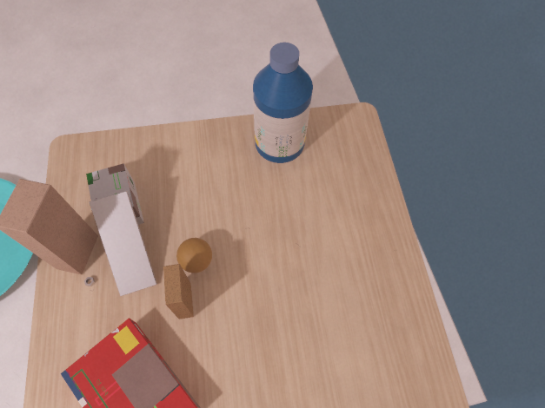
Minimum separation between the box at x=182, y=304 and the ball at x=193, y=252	8mm
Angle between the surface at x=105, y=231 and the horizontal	31 deg
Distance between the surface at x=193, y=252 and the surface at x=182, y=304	66mm
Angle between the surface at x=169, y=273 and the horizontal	0 deg
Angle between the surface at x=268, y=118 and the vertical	0 deg
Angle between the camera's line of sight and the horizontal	64 deg
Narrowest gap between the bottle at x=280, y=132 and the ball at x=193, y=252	141mm
